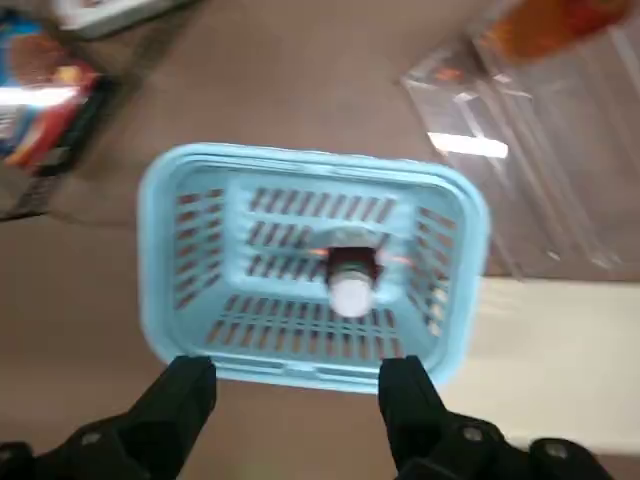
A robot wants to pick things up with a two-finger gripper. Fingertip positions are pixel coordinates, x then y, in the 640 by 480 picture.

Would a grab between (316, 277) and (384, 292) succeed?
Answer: Yes

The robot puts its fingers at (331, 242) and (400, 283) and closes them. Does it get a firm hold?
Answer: No

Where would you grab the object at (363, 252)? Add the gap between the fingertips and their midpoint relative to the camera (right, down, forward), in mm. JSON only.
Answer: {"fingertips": [[315, 285], [385, 288]], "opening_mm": 67, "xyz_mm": [26, 41, 374]}

